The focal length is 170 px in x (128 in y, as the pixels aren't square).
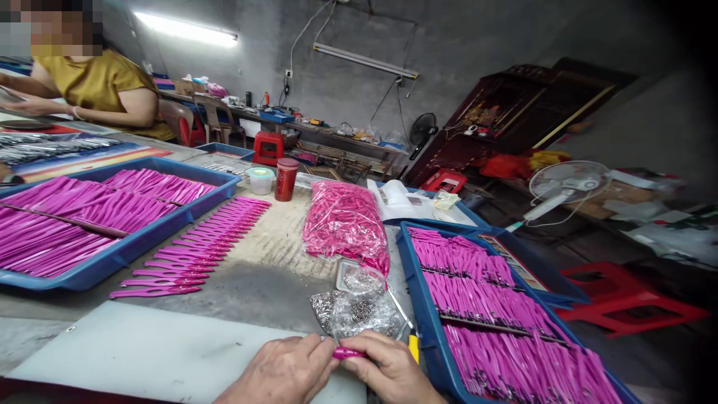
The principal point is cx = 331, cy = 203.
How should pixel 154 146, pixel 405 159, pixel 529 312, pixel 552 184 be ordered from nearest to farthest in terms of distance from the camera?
pixel 529 312, pixel 154 146, pixel 552 184, pixel 405 159

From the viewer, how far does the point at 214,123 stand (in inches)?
83.16

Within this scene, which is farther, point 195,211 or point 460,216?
point 460,216

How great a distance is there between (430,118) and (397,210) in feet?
6.188

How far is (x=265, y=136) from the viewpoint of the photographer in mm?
1998

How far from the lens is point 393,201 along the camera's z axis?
0.663 meters

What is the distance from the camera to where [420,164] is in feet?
8.427

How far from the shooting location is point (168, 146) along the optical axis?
2.487 feet

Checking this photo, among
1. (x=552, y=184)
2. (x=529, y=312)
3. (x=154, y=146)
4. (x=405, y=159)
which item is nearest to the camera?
(x=529, y=312)

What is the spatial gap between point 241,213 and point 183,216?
13.6cm

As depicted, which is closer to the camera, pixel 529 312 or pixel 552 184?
pixel 529 312

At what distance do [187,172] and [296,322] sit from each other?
2.139ft

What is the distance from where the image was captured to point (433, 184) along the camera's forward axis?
2.345m

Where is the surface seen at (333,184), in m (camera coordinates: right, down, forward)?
(0.008, -0.089, 0.613)

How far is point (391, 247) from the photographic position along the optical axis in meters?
0.526

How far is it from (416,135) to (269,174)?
2.256 m

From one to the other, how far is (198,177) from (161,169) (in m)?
0.112

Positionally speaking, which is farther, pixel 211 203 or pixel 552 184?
pixel 552 184

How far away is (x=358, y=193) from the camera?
1.874 feet

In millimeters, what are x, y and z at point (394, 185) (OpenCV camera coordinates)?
(274, -107, 746)

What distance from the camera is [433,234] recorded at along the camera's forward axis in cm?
52.6

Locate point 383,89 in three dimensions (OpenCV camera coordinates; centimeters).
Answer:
(62.9, -180.5, 206.4)

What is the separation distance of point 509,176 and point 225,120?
3334 millimetres
